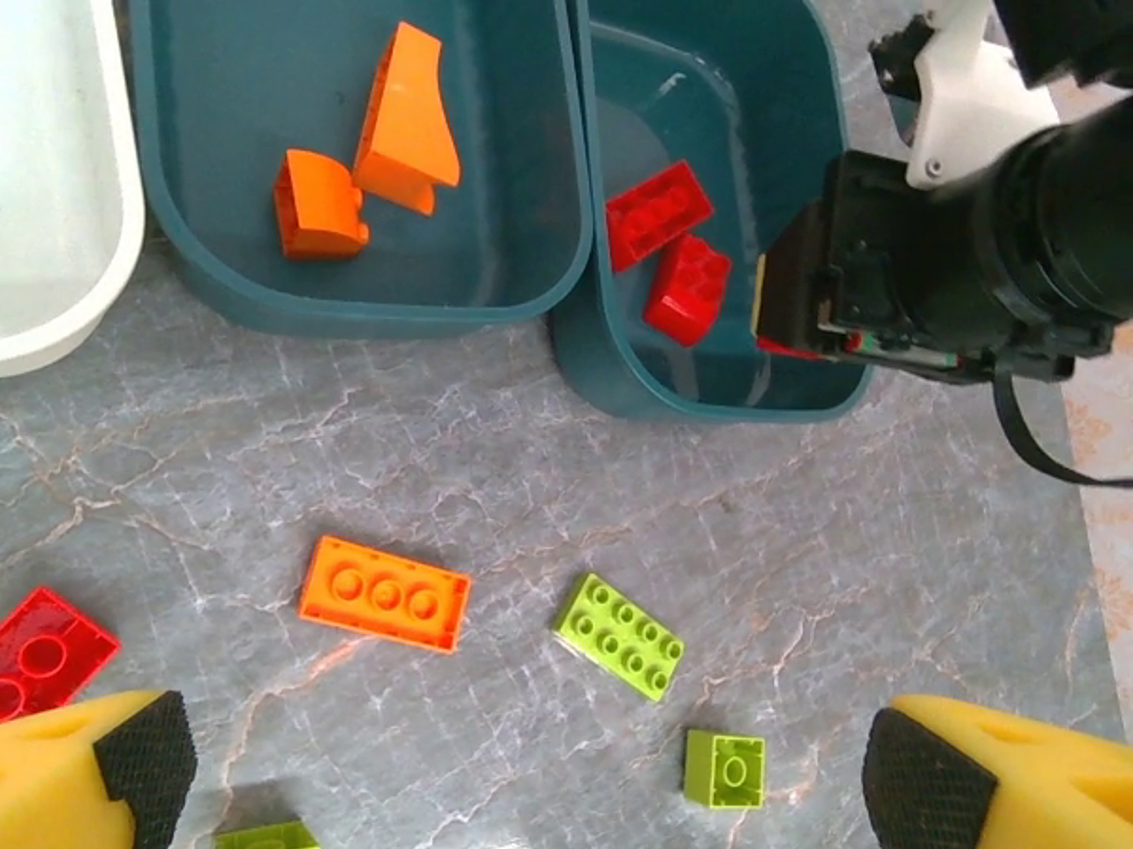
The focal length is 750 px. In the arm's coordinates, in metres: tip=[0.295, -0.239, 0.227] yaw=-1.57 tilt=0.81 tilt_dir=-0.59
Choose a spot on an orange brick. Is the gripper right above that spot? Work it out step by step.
Orange brick: at (386, 593)
Going straight down, the gripper lands at: (248, 645)
Gap right in the picture: about 0.050 m
Gap up in the picture: about 0.019 m
Picture right, in the arm's axes = (cos(yaw), sin(yaw)) = (cos(-1.57), sin(-1.57)) = (0.001, -1.000)
Picture up, in the arm's axes = (-sin(yaw), cos(yaw)) = (1.000, 0.001)
Move = gap right * picture right + gap up * picture up = 0.050 * (0.001, -1.000) + 0.019 * (1.000, 0.001) = (0.019, -0.050) m
Target = tip + move = (0.295, -0.239) + (0.019, -0.050) = (0.314, -0.289) m
Length of the move = sqrt(0.019^2 + (-0.050)^2) = 0.053 m
Lined up (within 0.02 m)? 0.053 >= 0.02, so no
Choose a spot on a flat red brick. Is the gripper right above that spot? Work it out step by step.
Flat red brick: at (16, 661)
Going straight down, the gripper lands at: (248, 645)
Gap right in the picture: about -0.072 m
Gap up in the picture: about -0.002 m
Picture right, in the arm's axes = (cos(yaw), sin(yaw)) = (cos(-1.57), sin(-1.57)) = (0.001, -1.000)
Picture up, in the arm's axes = (-sin(yaw), cos(yaw)) = (1.000, 0.001)
Move = gap right * picture right + gap up * picture up = -0.072 * (0.001, -1.000) + (-0.002) * (1.000, 0.001) = (-0.002, 0.072) m
Target = tip + move = (0.295, -0.239) + (-0.002, 0.072) = (0.293, -0.167) m
Length of the move = sqrt((-0.002)^2 + 0.072^2) = 0.072 m
Lined up (within 0.02 m)? 0.072 >= 0.02, so no
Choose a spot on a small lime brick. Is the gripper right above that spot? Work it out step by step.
Small lime brick: at (726, 768)
Going straight down, the gripper lands at: (248, 645)
Gap right in the picture: about 0.211 m
Gap up in the picture: about -0.061 m
Picture right, in the arm's axes = (cos(yaw), sin(yaw)) = (cos(-1.57), sin(-1.57)) = (0.001, -1.000)
Picture up, in the arm's axes = (-sin(yaw), cos(yaw)) = (1.000, 0.001)
Move = gap right * picture right + gap up * picture up = 0.211 * (0.001, -1.000) + (-0.061) * (1.000, 0.001) = (-0.061, -0.211) m
Target = tip + move = (0.295, -0.239) + (-0.061, -0.211) = (0.234, -0.450) m
Length of the move = sqrt((-0.061)^2 + (-0.211)^2) = 0.220 m
Lined up (within 0.02 m)? 0.220 >= 0.02, so no
